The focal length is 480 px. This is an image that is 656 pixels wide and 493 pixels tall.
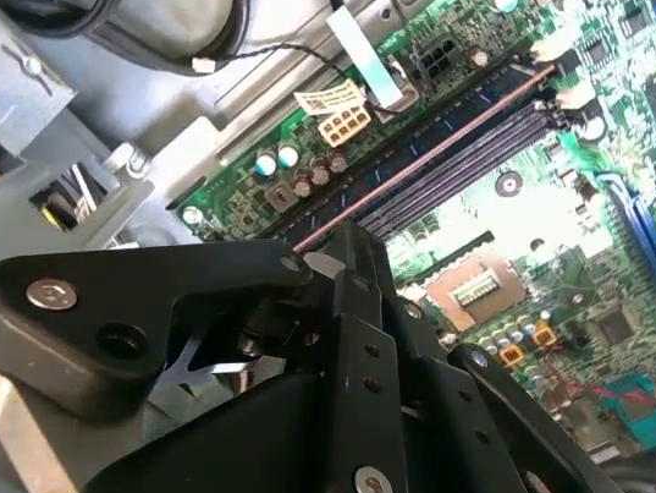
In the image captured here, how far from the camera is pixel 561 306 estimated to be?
0.238 metres

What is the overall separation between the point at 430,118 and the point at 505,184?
4.8 centimetres

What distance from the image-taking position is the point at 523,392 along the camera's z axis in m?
0.109

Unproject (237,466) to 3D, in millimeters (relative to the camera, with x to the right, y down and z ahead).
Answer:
(-12, 29, 64)

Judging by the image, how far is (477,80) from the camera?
180 millimetres

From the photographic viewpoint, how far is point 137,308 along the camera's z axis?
76 millimetres

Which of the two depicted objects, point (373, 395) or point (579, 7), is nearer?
point (373, 395)

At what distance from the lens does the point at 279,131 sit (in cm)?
19.7

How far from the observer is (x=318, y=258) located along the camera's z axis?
13.2cm

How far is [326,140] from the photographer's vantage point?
0.187 m

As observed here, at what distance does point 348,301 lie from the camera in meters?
0.107

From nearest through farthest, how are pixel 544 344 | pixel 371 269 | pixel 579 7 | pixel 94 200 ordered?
pixel 371 269
pixel 579 7
pixel 94 200
pixel 544 344

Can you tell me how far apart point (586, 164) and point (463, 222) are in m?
0.056

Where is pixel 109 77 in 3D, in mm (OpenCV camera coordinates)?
(-89, -69, 201)

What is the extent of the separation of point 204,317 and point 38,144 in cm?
12.1

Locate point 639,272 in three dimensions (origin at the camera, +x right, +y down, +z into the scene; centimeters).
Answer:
(15.1, 1.2, 22.9)

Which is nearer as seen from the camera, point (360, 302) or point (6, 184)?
point (360, 302)

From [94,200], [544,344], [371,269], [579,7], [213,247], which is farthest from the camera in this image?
[544,344]

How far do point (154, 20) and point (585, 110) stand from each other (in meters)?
0.168

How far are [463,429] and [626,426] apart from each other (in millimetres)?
224

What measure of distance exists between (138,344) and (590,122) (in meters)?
0.193

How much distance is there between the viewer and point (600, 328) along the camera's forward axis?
24.4cm

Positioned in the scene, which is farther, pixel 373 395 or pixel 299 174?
pixel 299 174
